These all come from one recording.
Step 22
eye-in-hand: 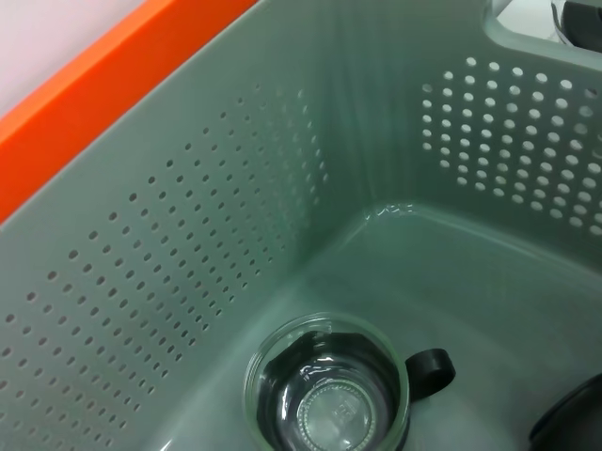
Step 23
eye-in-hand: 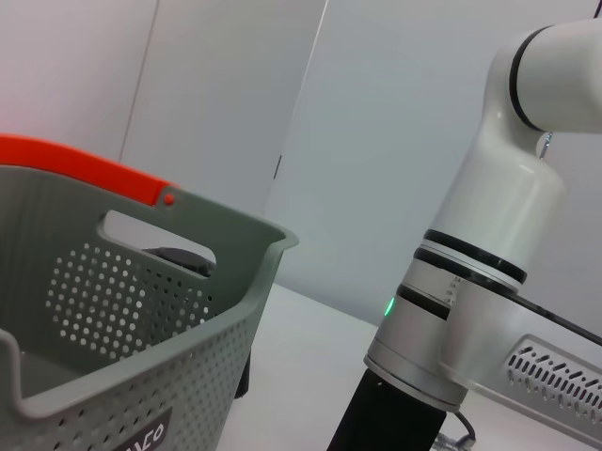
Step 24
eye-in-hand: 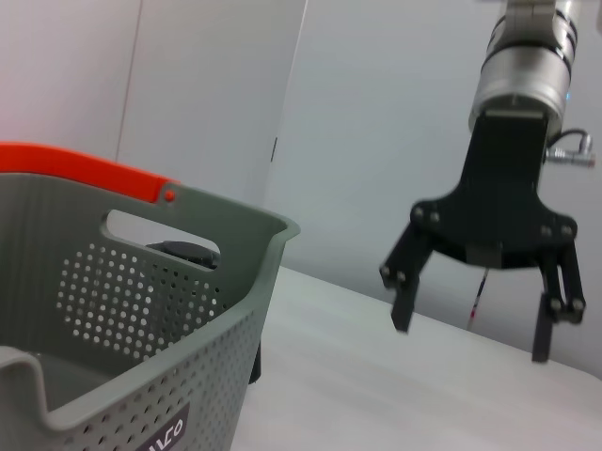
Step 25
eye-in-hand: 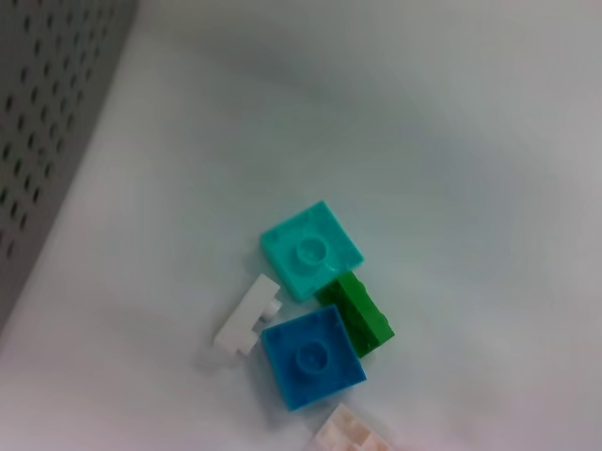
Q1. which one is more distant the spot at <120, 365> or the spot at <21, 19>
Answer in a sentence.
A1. Of the spot at <120, 365> and the spot at <21, 19>, the one with the larger depth is the spot at <120, 365>.

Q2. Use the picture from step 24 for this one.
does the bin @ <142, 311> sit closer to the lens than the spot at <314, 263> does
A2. Yes

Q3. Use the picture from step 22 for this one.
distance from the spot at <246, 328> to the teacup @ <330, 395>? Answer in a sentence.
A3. The distance separating the spot at <246, 328> and the teacup @ <330, 395> is roughly 6.4 centimeters.

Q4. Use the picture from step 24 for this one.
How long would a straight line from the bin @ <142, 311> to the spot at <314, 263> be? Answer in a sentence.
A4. Taking depth into account, the bin @ <142, 311> and the spot at <314, 263> are 51.4 centimeters apart.

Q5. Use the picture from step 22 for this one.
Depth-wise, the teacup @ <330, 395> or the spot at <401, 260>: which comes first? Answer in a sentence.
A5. Of the spot at <401, 260> and the teacup @ <330, 395>, the one nearer the lens is the teacup @ <330, 395>.

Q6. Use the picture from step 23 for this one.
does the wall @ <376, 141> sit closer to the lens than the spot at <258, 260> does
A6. No

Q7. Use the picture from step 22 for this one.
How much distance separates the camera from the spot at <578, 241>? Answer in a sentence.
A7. The spot at <578, 241> has a depth from the camera of 29.6 centimeters.

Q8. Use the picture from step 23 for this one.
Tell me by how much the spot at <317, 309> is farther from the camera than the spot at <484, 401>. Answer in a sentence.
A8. With the spot at <484, 401> set to zero depth, the spot at <317, 309> sits at 14.8 centimeters.

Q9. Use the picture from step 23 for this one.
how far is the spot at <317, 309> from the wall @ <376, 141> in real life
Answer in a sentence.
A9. The wall @ <376, 141> and the spot at <317, 309> sit about 28.3 centimeters from each other.

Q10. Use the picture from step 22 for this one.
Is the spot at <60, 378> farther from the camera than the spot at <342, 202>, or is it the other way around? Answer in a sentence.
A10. Between the spot at <60, 378> and the spot at <342, 202>, the object deeper in the scene is the spot at <342, 202>.

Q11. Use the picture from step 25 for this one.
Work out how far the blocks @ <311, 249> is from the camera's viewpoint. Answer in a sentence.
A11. The distance between the lens and the blocks @ <311, 249> is 23.7 centimeters.

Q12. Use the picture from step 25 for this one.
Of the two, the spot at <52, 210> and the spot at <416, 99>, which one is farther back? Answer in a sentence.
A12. For the spot at <52, 210> versus the spot at <416, 99>, the deeper object is the spot at <416, 99>.

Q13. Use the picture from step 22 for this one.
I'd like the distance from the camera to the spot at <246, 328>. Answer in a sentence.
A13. Along the camera's viewing axis, the spot at <246, 328> is 32.6 centimeters out.

